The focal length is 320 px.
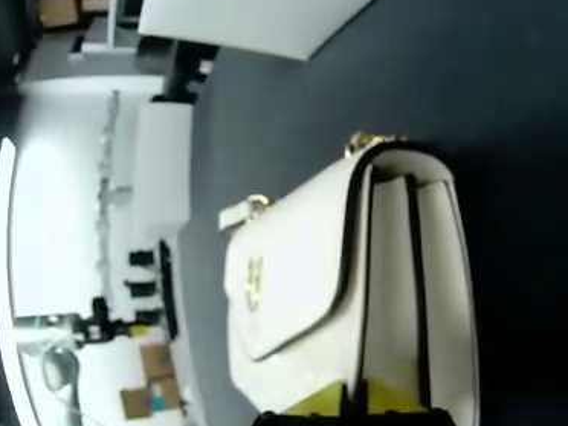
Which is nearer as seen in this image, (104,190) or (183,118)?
(183,118)

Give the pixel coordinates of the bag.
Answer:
(353, 290)

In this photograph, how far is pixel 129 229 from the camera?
9.610ft

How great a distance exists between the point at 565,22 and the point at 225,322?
21.21 inches

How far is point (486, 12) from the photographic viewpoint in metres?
0.113

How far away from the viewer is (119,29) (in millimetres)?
3026

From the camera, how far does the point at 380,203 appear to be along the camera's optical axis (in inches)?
5.35

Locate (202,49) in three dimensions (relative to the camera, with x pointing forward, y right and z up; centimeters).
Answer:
(198.6, -60.3, 111.8)

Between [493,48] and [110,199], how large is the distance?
2528mm

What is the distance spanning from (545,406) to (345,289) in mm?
99

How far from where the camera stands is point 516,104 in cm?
10.4

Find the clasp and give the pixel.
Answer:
[254, 278]

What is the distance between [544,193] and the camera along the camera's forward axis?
0.307ft

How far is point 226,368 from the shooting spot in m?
0.524

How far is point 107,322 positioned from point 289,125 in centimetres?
68.7

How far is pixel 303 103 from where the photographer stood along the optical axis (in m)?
0.271

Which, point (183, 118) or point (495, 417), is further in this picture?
point (183, 118)

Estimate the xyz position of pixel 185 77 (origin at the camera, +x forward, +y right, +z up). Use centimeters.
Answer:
(190.8, -66.3, 87.7)
